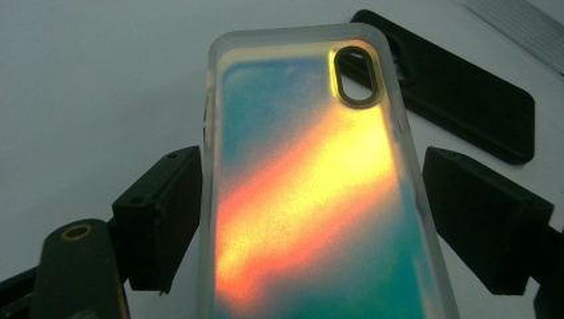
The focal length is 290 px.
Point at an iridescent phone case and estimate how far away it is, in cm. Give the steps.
Position in the image: (306, 200)
Opposite edges: (204, 170), (419, 170)
Size in the image = 419 − 204 = 215 px
Actual size ≈ 6.3 cm
Depth = focal length × actual size / size in the image = 290 × 6.3 / 215 = 8.5 cm
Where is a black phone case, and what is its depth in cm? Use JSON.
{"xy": [466, 100], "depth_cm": 21.8}
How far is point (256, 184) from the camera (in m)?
0.083
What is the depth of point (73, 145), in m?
0.154
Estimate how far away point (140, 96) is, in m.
0.176
